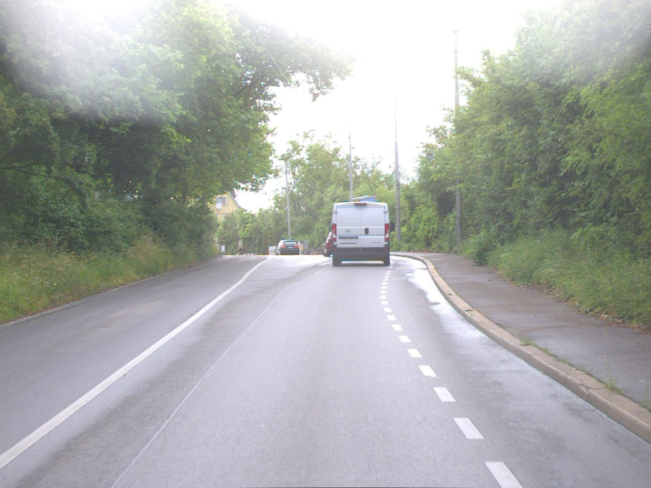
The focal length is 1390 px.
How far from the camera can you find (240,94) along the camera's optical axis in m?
60.5

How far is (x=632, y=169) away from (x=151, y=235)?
30.8 metres

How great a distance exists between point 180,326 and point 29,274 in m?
6.43

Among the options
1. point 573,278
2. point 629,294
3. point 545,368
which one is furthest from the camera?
point 573,278

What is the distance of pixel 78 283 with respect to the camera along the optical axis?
32112mm

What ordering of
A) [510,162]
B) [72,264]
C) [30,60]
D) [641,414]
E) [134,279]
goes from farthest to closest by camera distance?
[134,279], [510,162], [72,264], [30,60], [641,414]

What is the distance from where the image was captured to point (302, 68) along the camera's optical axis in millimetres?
61279

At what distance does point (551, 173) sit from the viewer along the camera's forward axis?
30.2 m

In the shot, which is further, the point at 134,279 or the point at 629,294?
the point at 134,279

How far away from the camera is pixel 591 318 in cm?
2002

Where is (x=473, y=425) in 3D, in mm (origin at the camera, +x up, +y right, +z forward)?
(-1371, 1122, 10561)

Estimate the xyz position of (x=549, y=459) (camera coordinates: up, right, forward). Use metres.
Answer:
(-1.40, 1.45, 9.05)

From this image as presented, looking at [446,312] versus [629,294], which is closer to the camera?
[629,294]

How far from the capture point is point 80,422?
434 inches

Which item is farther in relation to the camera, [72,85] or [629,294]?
[72,85]

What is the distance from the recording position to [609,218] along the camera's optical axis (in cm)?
2632

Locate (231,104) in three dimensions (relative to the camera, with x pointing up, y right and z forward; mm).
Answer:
(5477, -3727, 55171)

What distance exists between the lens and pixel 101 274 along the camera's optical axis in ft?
116

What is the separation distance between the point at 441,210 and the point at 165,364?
64.3 meters

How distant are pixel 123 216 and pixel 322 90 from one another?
1322 inches

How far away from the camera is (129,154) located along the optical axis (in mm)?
46479

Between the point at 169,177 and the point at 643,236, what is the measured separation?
33.8 metres

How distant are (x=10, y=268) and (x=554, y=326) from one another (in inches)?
525
